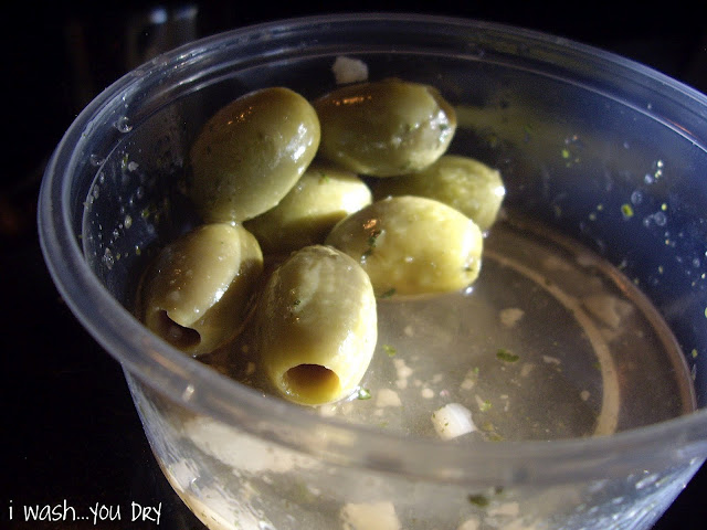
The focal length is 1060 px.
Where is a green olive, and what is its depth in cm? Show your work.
Pixel: (316, 326)
Edges: (310, 404), (323, 245)
Apparent size = √((323 − 310)² + (404 − 245)²) = 160 px
Physical size ≈ 2.3 cm
Distance = focal length × physical size / apparent size = 1060 × 2.3 / 160 = 15.2 cm
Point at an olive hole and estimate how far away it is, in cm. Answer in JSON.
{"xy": [312, 383], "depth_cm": 15.2}
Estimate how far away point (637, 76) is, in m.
0.18
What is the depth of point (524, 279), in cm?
19.0
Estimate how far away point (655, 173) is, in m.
0.19
